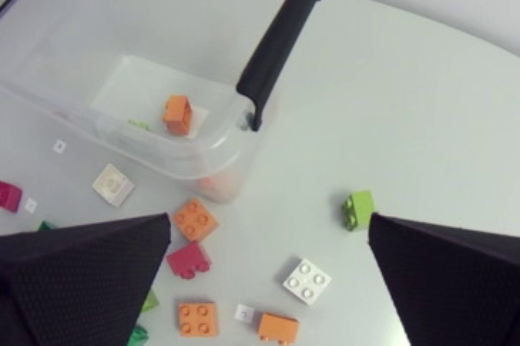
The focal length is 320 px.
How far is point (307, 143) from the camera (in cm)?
34.3
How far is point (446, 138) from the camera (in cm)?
34.5
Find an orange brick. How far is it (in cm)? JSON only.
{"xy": [195, 224], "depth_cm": 28.5}
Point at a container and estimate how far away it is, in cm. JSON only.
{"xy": [148, 19], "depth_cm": 33.4}
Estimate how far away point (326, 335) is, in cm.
25.5
